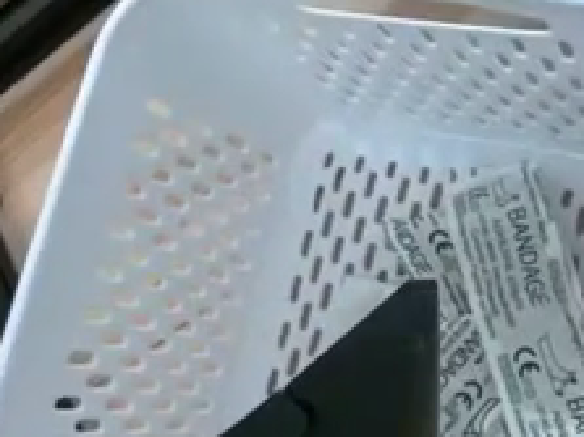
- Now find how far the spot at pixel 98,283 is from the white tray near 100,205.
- 2.0 cm
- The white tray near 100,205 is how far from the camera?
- 21.6 cm
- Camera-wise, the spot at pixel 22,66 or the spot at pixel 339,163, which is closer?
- the spot at pixel 339,163
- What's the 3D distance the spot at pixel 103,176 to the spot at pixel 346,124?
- 8.4 cm
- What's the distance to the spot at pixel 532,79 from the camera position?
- 20.0 cm
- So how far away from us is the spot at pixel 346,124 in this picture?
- 26.9 cm
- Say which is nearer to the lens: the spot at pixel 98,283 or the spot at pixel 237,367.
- the spot at pixel 98,283
